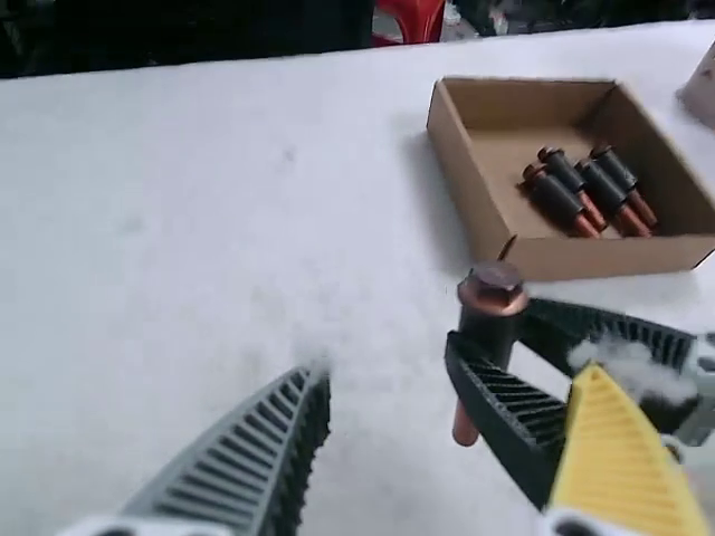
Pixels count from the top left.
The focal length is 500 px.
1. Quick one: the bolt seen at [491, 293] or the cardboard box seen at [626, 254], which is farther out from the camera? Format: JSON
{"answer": "cardboard box"}
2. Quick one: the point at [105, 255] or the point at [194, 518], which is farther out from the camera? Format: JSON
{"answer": "point at [105, 255]"}
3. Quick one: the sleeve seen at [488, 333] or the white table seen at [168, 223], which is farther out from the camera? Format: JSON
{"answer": "white table"}
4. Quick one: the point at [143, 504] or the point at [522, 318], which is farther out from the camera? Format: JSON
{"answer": "point at [522, 318]"}
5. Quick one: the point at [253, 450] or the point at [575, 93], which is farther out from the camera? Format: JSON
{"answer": "point at [575, 93]"}
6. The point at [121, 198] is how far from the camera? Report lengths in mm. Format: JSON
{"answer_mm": 327}
